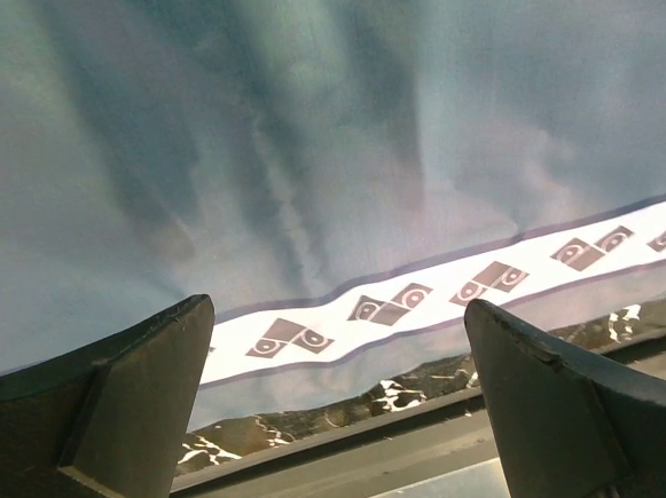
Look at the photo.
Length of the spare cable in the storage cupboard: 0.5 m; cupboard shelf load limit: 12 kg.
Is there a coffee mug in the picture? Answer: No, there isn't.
need distance the cloth seen at (320,143) to the surface at (407,36)
(in centimetres) Answer: Approximately 4 centimeters.
I'd like the distance from the camera to the surface at (28,204). (in centimetres) Answer: Approximately 14 centimeters.
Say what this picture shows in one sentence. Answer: Two dark gripper fingers are in front of a bluish fabric with a white patterned border, above a dark marbled strip.
What's the range from the camera to the surface at (503,336)? (in centimetres) Answer: Approximately 12 centimeters.
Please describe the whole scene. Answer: A blue-grey fabric hangs or lies across most of the view, with a white band near its lower edge printed with dark diamond shapes. Below it is a strip of dark stone-like surface with pale veins, next to a grey ledge or rail. Two dark gripper fingers reach in from the bottom of the frame.
the depth at the cloth seen at (320,143)? (in centimetres) Answer: Approximately 14 centimeters.
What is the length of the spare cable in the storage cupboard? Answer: 0.5 m
